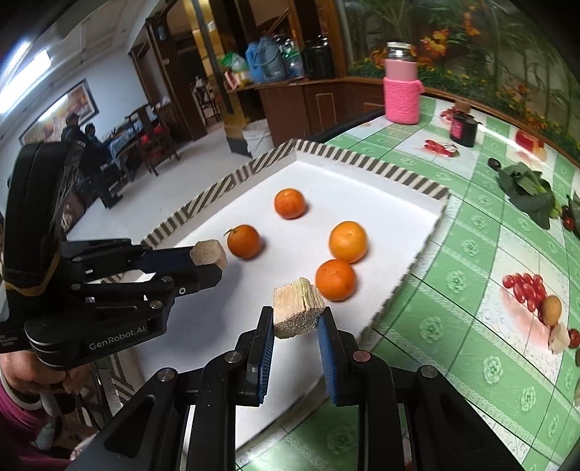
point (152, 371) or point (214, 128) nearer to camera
point (152, 371)
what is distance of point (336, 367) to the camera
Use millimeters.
73
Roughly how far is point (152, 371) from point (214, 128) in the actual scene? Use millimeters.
4076
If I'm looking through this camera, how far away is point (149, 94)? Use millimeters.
2750
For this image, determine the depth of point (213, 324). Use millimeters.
174
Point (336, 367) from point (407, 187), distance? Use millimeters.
206
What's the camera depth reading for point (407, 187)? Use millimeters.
207
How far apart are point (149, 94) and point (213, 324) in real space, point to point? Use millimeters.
4882
